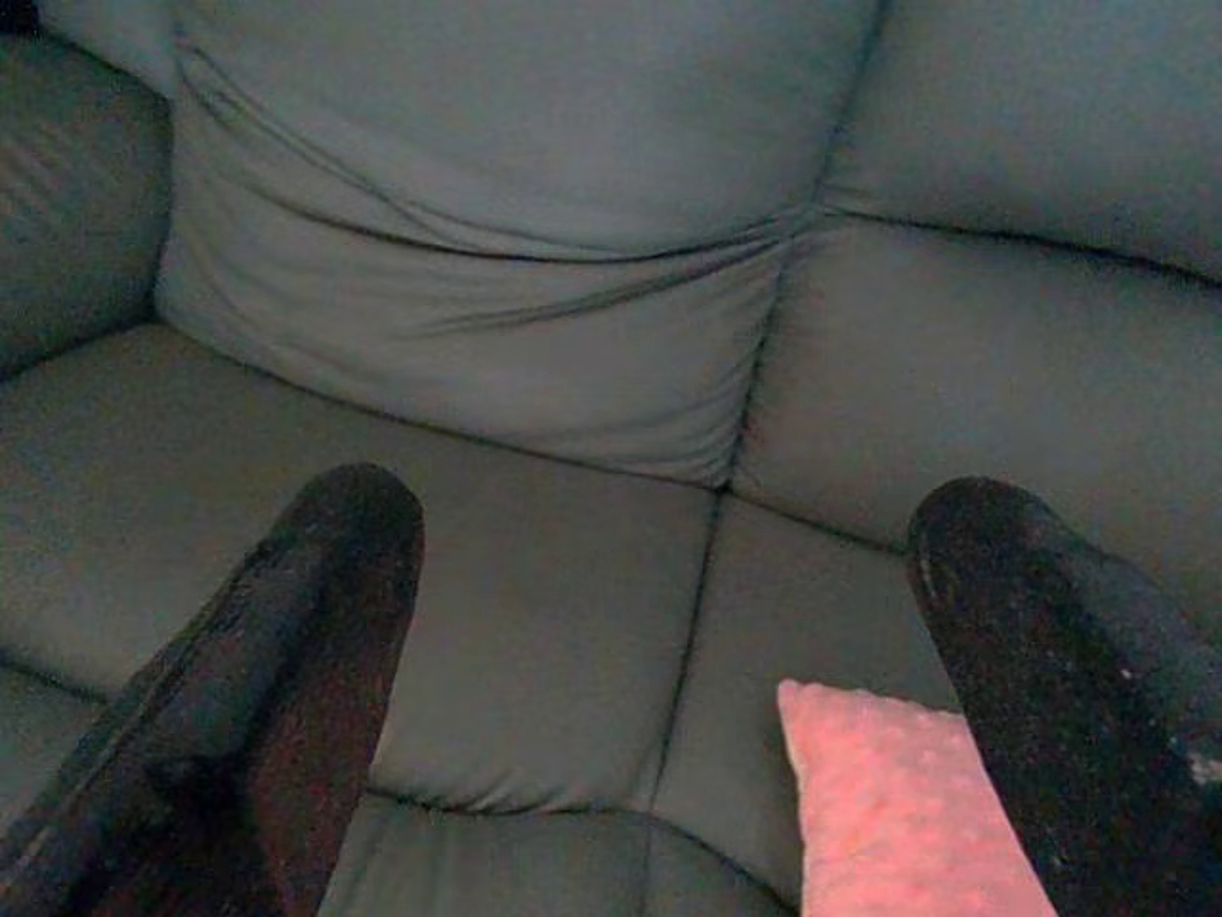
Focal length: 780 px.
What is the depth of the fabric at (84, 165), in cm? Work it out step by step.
Actual size ≈ 23.4 cm
Endpoints: (84, 56), (84, 339)
Apparent size = 339 - 56 = 283 px
Depth = focal length · actual size / apparent size = 780 · 23.4 / 283 = 64.5 cm
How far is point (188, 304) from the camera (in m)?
0.634
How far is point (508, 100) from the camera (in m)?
0.523
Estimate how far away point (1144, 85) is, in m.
0.476
